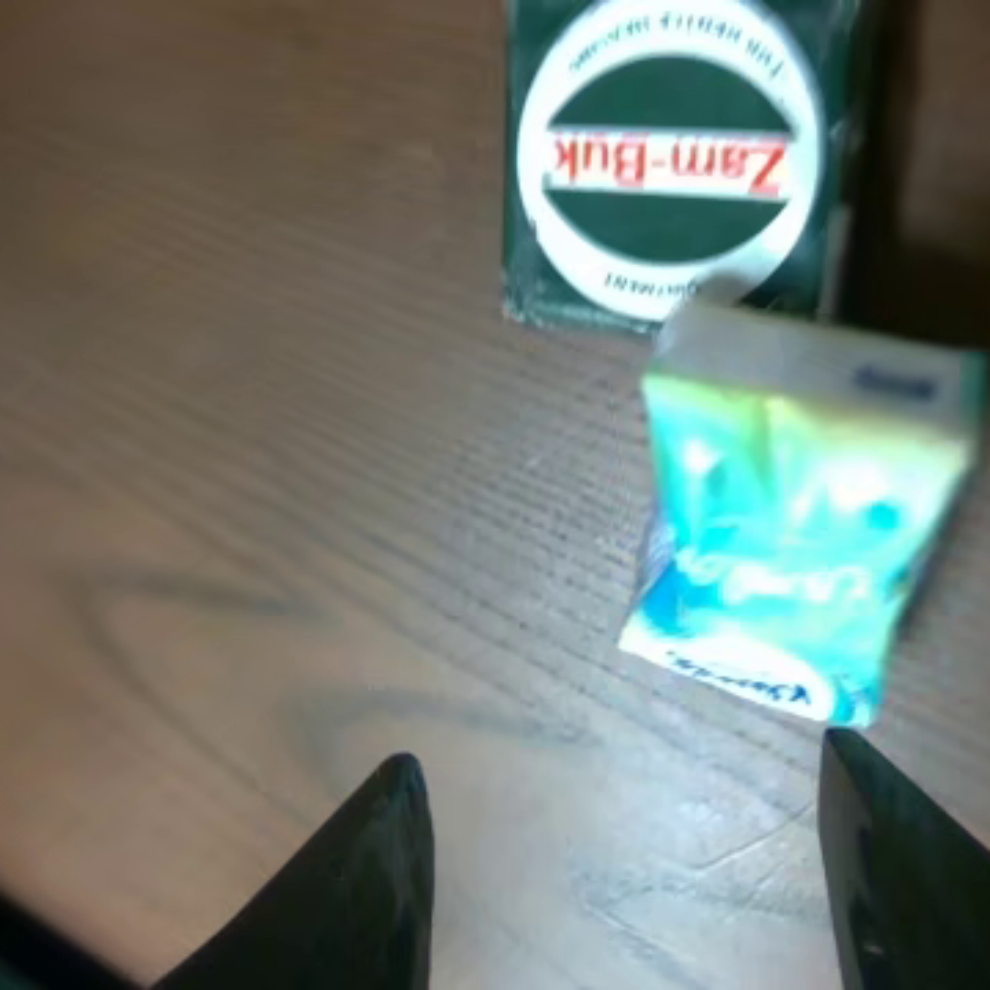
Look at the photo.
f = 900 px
How far must the jaws travel forward to reach the level of the dark green Zam-Buk box near (683,122), in cm?
9.3 centimetres.
Are the gripper and the dark green Zam-Buk box near (683,122) aligned to within 3.1 centimetres?
No.
